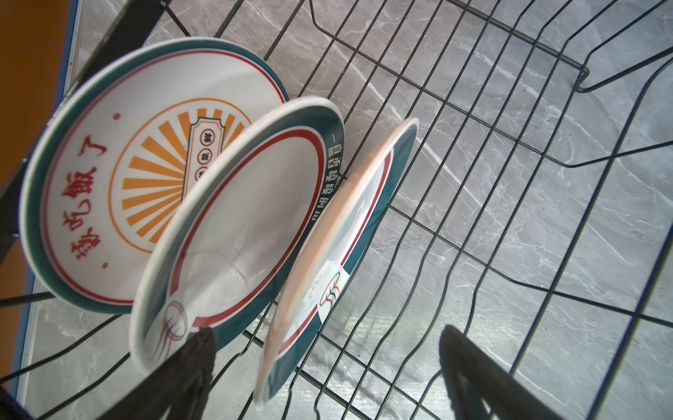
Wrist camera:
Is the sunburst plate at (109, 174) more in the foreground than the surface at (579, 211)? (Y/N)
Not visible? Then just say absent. Y
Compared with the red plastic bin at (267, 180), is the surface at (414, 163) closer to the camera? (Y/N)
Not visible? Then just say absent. absent
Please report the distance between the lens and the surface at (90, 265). The camera is 12.3 cm from the surface at (90, 265).
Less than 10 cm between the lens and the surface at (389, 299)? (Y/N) N
